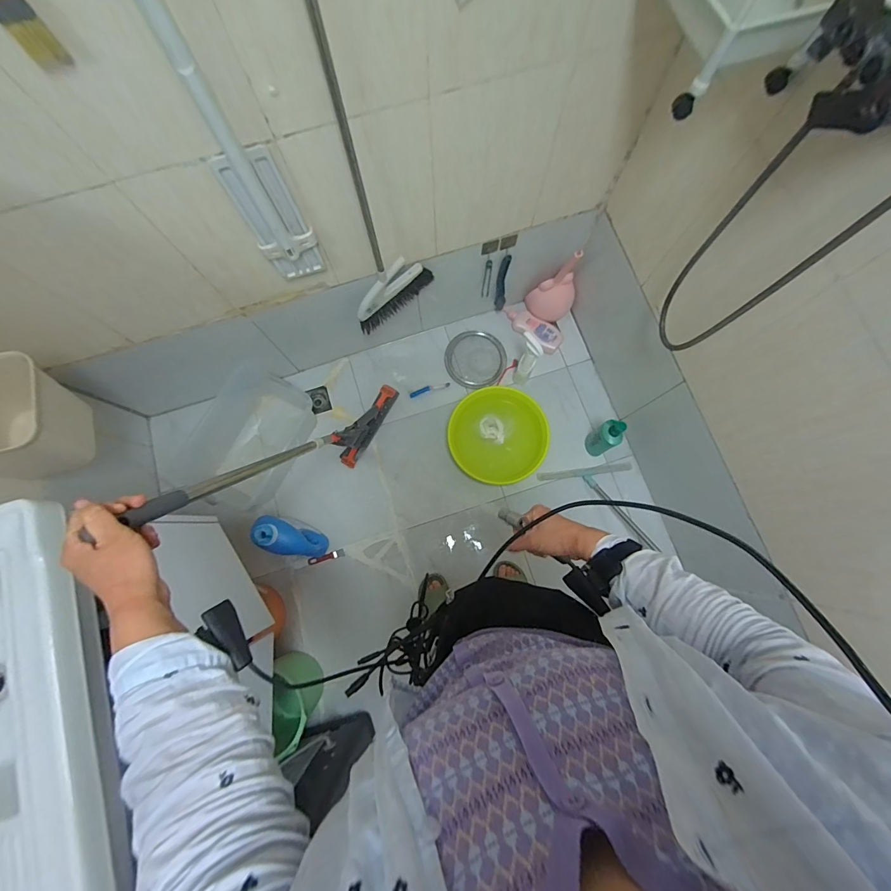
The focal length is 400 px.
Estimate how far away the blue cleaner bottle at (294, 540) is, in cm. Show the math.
Opposite edges: (250, 529), (329, 548)
Actual size across the view ≈ 27.0 cm
Apparent size = √((329 − 250)² + (548 − 529)²) = 81 px
Distance from the camera = focal length × actual size ÷ apparent size = 400 × 27.0 ÷ 81 = 133.3 cm
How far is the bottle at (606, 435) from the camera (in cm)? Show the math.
Opposite edges: (585, 448), (626, 425)
Actual size across the view ≈ 17.3 cm
Apparent size = √((626 − 585)² + (448 − 425)²) = 47 px
Distance from the camera = focal length × actual size ÷ apparent size = 400 × 17.3 ÷ 47 = 147.2 cm
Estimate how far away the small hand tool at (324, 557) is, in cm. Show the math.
Opposite edges: (307, 562), (344, 552)
Actual size across the view ≈ 14.1 cm
Apparent size = √((344 − 307)² + (562 − 552)²) = 38 px
Distance from the camera = focal length × actual size ÷ apparent size = 400 × 14.1 ÷ 38 = 148.4 cm
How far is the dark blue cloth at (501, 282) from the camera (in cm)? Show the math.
Opposite edges: (506, 254), (497, 311)
Actual size across the view ≈ 22.0 cm
Apparent size = √((506 − 497)² + (311 − 254)²) = 58 px
Distance from the camera = focal length × actual size ÷ apparent size = 400 × 22.0 ÷ 58 = 151.7 cm
